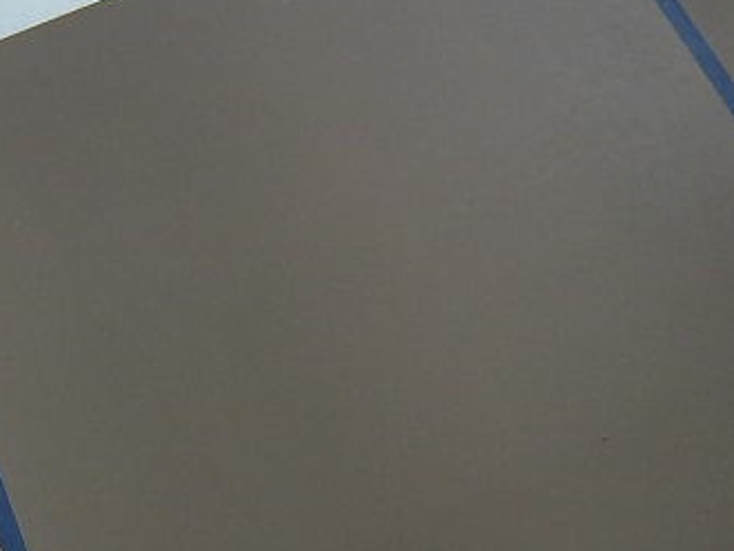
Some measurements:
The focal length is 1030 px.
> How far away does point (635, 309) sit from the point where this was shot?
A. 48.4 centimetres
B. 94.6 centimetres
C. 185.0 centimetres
A
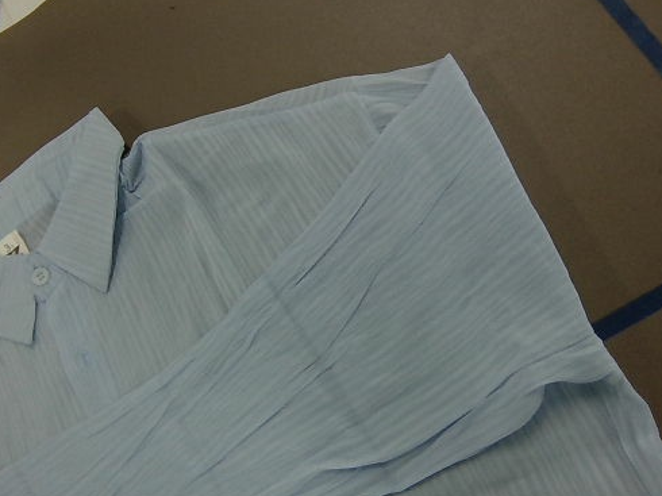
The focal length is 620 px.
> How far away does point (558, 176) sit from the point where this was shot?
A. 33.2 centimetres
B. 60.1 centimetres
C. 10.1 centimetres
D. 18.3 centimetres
A
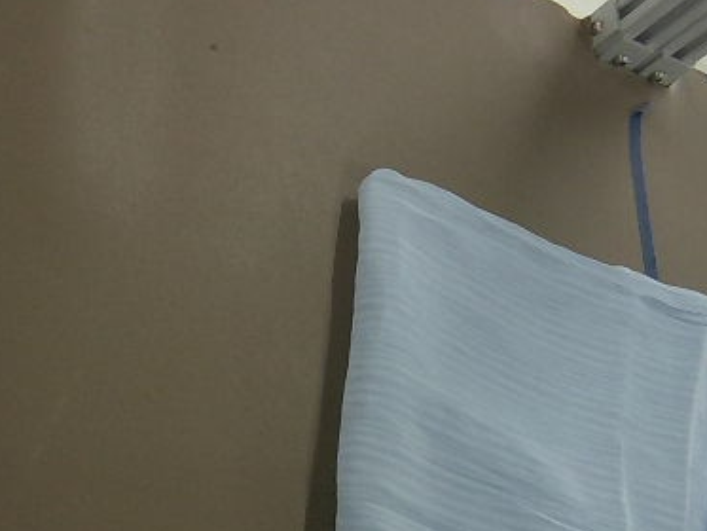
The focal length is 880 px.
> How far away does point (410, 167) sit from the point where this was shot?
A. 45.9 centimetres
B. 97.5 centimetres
A
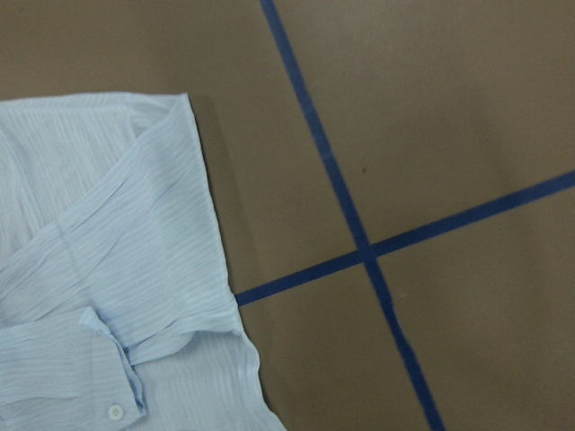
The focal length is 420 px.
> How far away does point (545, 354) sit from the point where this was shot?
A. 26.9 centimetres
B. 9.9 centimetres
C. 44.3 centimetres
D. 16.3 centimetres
A
